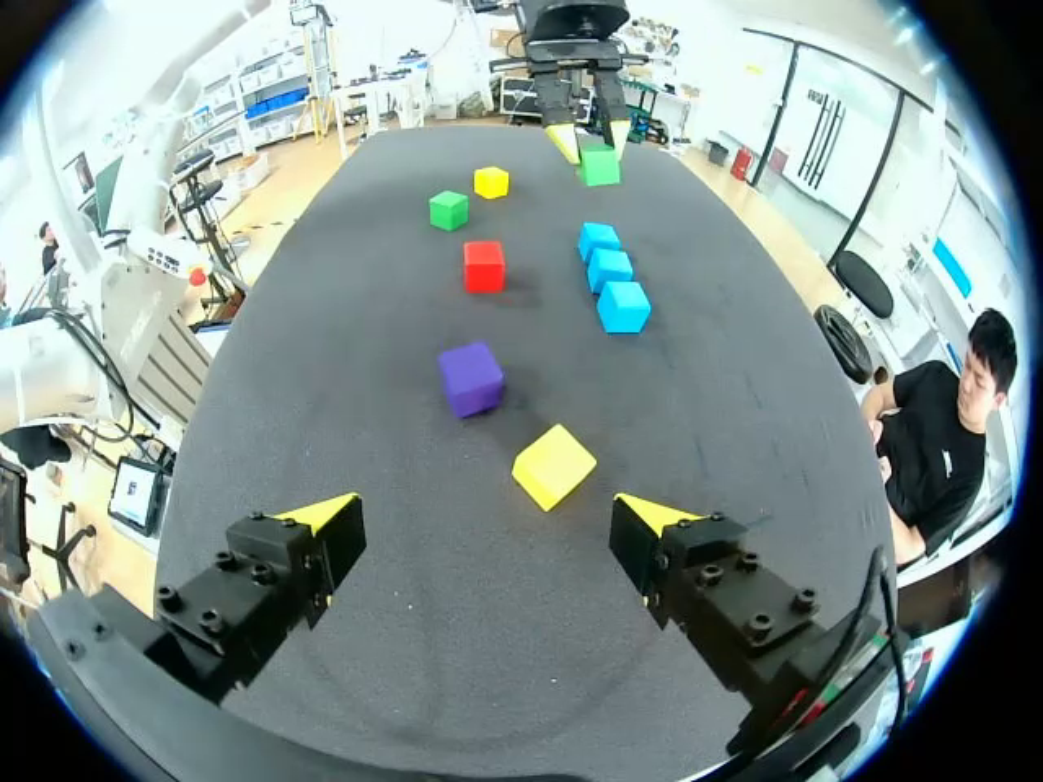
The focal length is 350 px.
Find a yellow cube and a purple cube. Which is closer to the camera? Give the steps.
Yellow cube: pixel (556, 463), depth ≈ 16.5 cm
Purple cube: pixel (473, 375), depth ≈ 19.2 cm
Comparison: 16.5 < 19.2
Answer: yellow cube
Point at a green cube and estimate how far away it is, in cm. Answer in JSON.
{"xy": [447, 204], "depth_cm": 30.6}
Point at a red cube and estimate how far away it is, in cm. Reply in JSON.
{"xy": [483, 256], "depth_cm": 25.6}
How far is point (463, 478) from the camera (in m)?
0.189
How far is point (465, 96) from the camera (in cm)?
278.4
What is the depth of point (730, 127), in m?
2.880
